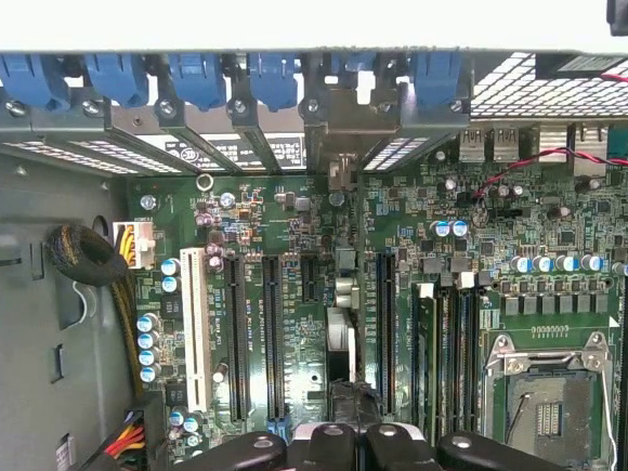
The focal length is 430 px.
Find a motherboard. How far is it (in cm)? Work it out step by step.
Pixel: (473, 309)
Edges: (137, 294), (624, 316)
Apparent size = sqrt((624 - 137)^2 + (316 - 294)^2) = 487 px
True size ≈ 27.4 cm
Depth = focal length * true size / apparent size = 430 * 27.4 / 487 = 24.2 cm
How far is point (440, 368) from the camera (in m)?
0.237
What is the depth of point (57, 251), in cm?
16.4
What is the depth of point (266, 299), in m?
0.231
